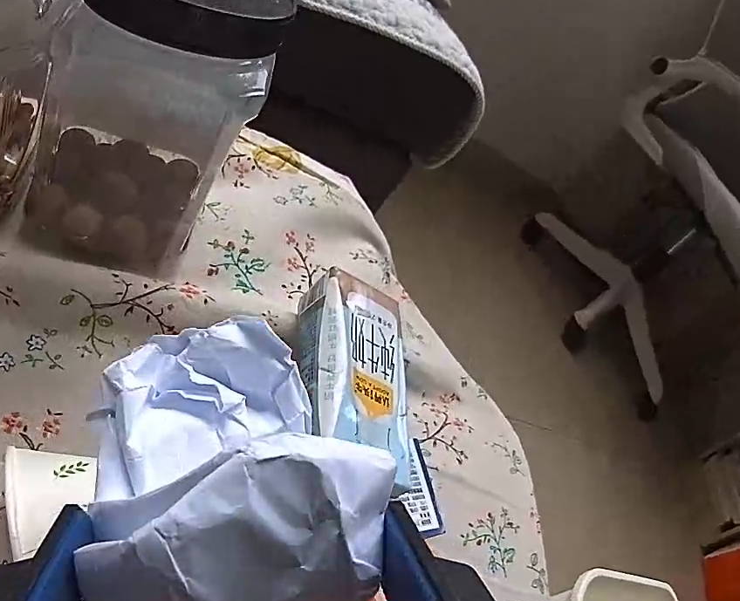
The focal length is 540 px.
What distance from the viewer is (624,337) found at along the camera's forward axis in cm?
142.2

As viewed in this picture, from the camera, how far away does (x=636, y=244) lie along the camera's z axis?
1353 mm

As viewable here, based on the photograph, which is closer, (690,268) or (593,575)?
(593,575)

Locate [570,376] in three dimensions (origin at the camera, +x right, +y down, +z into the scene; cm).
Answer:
(43.1, 14.3, 108.0)

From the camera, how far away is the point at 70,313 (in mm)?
228

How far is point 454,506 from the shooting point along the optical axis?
308 mm

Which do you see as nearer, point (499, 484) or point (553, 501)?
point (499, 484)

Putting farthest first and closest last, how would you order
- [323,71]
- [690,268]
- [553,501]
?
[690,268] → [553,501] → [323,71]

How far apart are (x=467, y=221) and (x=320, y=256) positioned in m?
0.878

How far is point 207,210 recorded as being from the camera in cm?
33.1

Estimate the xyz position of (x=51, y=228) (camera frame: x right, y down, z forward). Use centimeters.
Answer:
(-16.1, -4.3, 24.2)

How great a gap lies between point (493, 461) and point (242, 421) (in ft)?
0.876

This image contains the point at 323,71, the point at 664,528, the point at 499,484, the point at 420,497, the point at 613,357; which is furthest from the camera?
the point at 613,357

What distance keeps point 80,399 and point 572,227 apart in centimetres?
149.0

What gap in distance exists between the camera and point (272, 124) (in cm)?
55.7

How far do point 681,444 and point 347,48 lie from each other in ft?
4.604

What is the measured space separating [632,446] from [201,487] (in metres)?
1.247

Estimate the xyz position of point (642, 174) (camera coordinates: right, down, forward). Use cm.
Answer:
(75.2, -35.6, 129.8)

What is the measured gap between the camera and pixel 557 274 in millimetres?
1340

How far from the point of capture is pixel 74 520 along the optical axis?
3.43 inches

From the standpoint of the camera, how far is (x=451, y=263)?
3.394 feet

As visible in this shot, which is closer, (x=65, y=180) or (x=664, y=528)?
(x=65, y=180)

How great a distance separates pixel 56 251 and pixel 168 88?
0.355 ft
